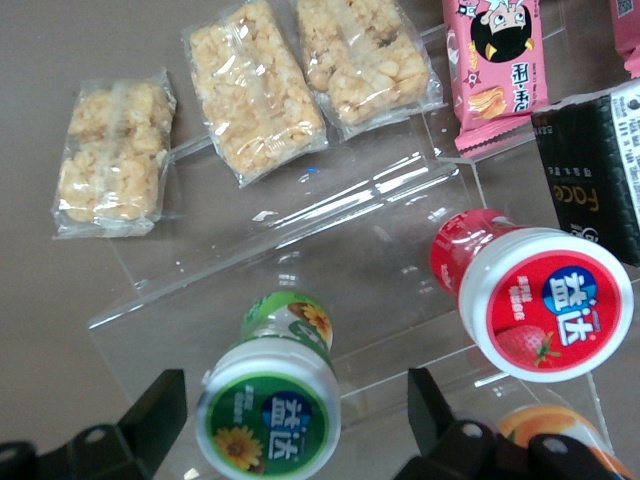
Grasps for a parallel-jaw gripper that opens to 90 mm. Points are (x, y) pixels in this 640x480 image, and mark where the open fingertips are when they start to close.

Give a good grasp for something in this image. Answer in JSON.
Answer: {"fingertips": [[88, 338], [172, 352]]}

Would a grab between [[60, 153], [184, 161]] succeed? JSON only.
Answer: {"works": true}

